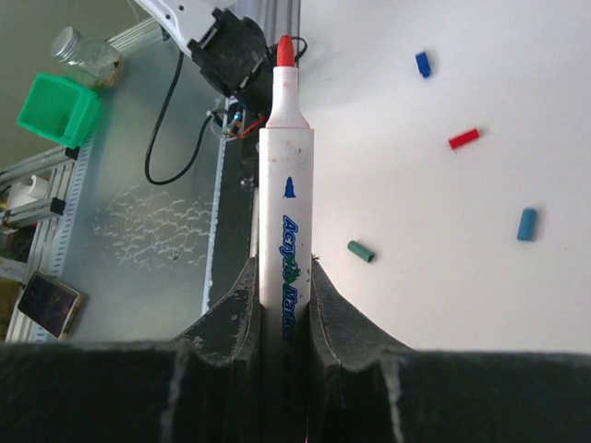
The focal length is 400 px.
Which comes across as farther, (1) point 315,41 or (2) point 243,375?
(1) point 315,41

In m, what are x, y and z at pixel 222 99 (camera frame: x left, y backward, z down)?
(0.120, -0.646, -0.199)

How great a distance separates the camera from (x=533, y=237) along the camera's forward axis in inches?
14.66

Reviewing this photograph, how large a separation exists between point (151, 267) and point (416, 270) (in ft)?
1.26

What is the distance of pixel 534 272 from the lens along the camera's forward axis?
363mm

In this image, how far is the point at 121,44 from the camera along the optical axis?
88.0 cm

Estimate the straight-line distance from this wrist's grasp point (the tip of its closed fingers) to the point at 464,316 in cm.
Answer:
29.0

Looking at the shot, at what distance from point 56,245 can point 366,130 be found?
60.3 centimetres

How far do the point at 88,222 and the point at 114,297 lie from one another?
0.588 feet

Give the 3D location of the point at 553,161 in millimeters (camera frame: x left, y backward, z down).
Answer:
(-251, -386, -59)

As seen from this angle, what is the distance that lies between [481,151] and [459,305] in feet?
0.54

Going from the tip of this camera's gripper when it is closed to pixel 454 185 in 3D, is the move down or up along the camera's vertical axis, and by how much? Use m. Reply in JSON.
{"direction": "up", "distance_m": 0.055}

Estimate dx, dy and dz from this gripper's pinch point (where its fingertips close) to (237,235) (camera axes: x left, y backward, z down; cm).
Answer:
(7.4, -38.4, 0.2)

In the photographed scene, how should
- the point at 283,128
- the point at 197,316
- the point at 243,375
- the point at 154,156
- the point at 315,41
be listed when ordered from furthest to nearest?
the point at 154,156 > the point at 315,41 > the point at 197,316 > the point at 283,128 > the point at 243,375

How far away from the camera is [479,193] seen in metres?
0.41

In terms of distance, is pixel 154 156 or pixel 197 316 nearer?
pixel 197 316

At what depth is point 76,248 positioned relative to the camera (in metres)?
0.70

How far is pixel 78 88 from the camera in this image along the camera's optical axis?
0.77m

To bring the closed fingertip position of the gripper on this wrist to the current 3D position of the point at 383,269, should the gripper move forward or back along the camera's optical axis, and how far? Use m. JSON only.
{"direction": "forward", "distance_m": 0.280}

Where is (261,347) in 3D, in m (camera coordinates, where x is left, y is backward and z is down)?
(0.008, -0.097, 0.031)

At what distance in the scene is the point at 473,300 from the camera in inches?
14.91

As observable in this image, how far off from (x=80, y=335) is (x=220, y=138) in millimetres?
378

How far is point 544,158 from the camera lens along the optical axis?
1.284ft

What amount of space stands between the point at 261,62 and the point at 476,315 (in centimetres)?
37.6

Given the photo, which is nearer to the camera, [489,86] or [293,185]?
[293,185]

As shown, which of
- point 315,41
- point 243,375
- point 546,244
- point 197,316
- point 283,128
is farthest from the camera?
point 315,41

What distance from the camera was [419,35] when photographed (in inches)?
20.09
